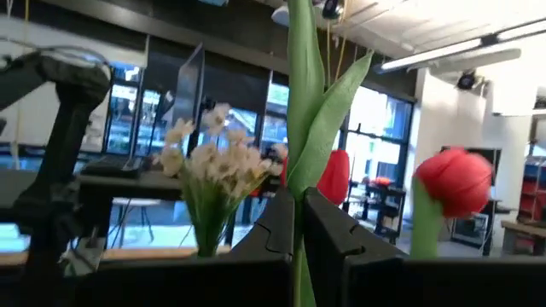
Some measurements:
The depth of point 405,17 is 3.65 m.
The camera depth at point 212,55 is 3.42 m.
Point 405,17 and point 198,205 are 4.15 m apart.
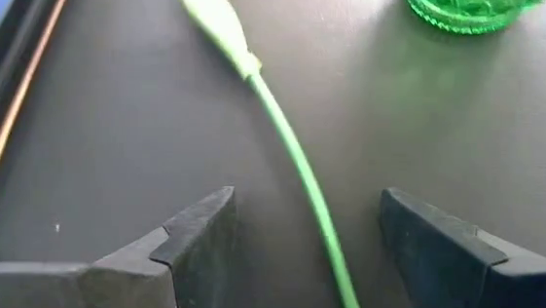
The depth of the thin green tulip stem at 298,156 is 0.11 m.
The camera depth at point 236,15 is 0.15 m.
Point 236,15 and the thin green tulip stem at 298,156 are 0.08 m apart.
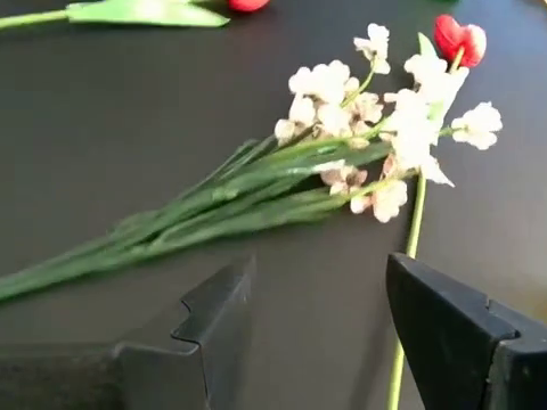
The depth of the white spray at 410,123 is 0.19 m.
The camera depth at point 219,303 is 0.07 m.
The white spray at 410,123 and point 18,240 are 0.20 m apart.
